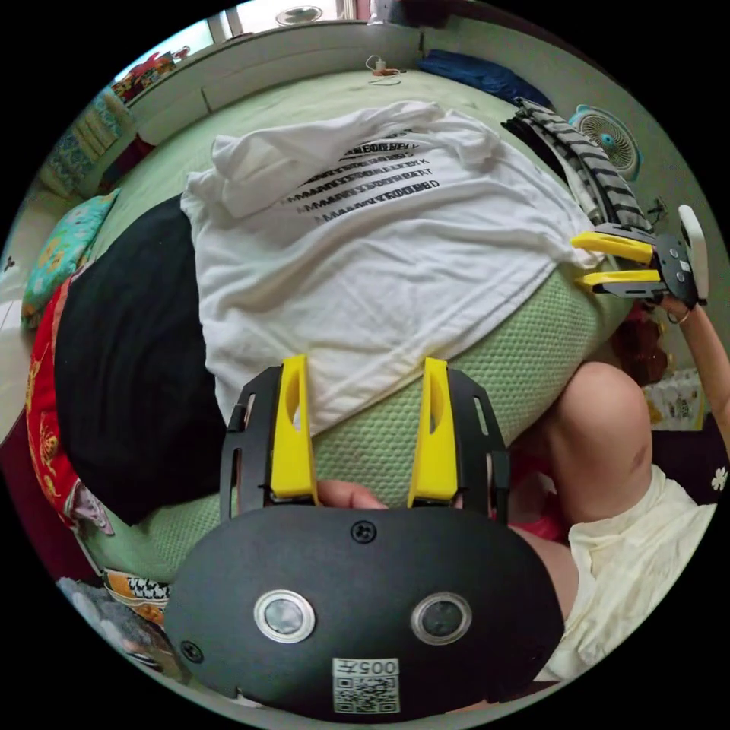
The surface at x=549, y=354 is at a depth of 142 millimetres.
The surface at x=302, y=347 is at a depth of 142 millimetres.
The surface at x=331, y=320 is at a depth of 146 millimetres.
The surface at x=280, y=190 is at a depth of 162 millimetres.
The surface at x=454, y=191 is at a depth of 164 millimetres.
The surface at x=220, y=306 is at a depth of 141 millimetres.
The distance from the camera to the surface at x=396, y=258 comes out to 154 millimetres.
